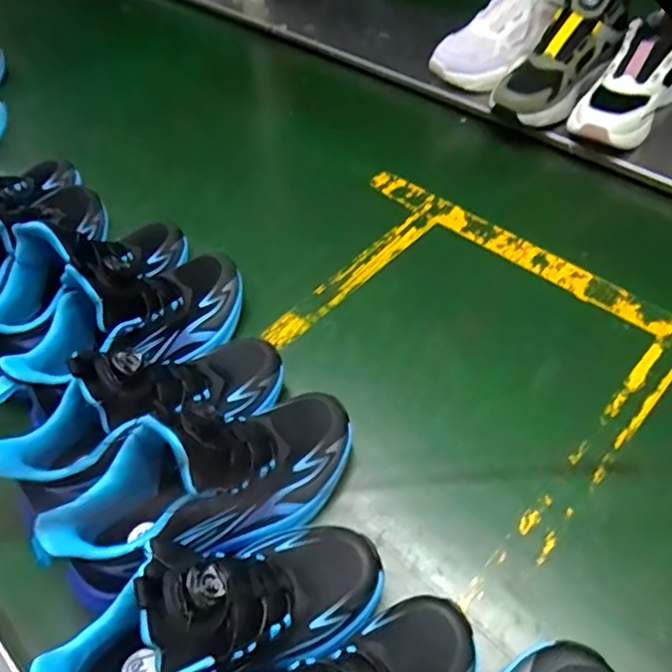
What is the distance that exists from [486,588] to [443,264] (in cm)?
34.7

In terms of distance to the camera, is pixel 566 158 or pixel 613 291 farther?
pixel 566 158

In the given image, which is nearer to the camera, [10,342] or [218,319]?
[10,342]

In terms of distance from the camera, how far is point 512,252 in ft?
2.21

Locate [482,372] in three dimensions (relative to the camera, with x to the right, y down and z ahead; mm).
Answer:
(141, 35, 566)

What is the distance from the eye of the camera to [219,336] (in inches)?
22.89

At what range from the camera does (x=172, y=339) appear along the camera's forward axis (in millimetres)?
541

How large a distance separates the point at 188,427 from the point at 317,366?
0.21 metres

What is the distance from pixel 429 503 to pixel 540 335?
0.717ft

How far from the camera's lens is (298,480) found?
459 millimetres

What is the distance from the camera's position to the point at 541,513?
480 millimetres

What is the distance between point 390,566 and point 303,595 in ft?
0.30

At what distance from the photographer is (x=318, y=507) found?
47.9 centimetres

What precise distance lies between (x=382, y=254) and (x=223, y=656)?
1.486 feet

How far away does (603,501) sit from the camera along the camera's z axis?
0.49 m

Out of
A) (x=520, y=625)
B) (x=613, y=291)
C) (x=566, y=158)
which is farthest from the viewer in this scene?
(x=566, y=158)

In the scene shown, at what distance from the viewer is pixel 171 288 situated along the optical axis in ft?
1.81

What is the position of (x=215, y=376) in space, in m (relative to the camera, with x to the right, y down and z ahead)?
(-0.104, 0.035, 0.503)

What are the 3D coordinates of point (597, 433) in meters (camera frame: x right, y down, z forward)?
(0.233, 0.087, 0.524)

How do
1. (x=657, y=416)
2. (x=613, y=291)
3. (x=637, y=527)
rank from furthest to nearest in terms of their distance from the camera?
(x=613, y=291) → (x=657, y=416) → (x=637, y=527)

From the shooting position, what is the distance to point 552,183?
2.643 feet

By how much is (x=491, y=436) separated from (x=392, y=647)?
0.692 feet

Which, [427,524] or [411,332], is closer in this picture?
[427,524]
